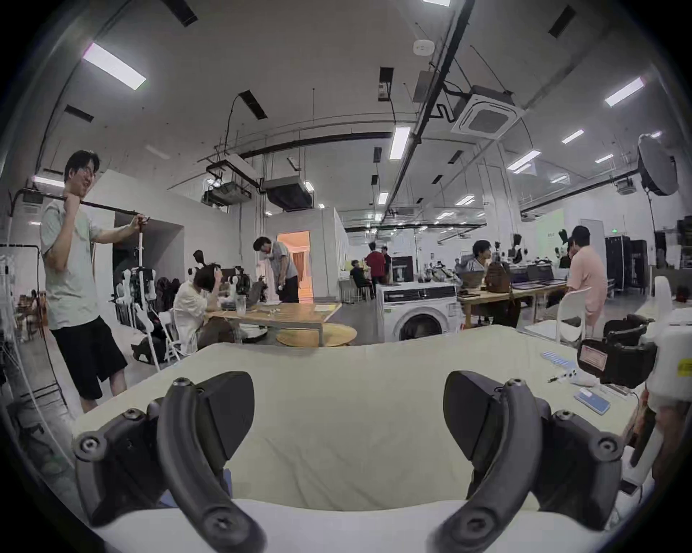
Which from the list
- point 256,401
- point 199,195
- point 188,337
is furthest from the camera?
point 199,195

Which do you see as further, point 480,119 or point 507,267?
point 480,119

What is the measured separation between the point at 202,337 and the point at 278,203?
5.152 meters

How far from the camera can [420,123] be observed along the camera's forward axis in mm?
3048

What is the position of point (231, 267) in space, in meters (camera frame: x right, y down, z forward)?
(-3.368, -0.284, 5.441)

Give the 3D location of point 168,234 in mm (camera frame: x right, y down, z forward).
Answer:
(-4350, -1042, 3741)

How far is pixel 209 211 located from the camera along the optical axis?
183.20 inches

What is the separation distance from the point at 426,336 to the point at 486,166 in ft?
22.585

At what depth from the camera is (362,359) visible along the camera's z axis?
960 mm

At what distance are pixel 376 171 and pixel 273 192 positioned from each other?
475.4cm

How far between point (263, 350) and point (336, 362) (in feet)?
1.571

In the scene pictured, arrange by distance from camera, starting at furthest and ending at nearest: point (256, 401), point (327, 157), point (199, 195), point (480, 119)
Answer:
1. point (327, 157)
2. point (199, 195)
3. point (480, 119)
4. point (256, 401)

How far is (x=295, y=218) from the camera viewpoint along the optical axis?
6.410 m

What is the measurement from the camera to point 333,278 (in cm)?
645.1

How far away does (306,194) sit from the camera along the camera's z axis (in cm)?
568.9

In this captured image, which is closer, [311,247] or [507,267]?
[507,267]

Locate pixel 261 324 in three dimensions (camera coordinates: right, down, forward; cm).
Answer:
(-55.3, 30.8, 125.3)

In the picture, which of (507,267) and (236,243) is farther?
(236,243)

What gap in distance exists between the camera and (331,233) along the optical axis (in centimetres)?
644.7

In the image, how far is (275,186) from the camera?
15.898 ft

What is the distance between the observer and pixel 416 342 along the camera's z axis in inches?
44.47

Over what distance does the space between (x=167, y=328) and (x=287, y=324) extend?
1.393 m

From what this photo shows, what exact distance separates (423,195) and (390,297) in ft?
28.088
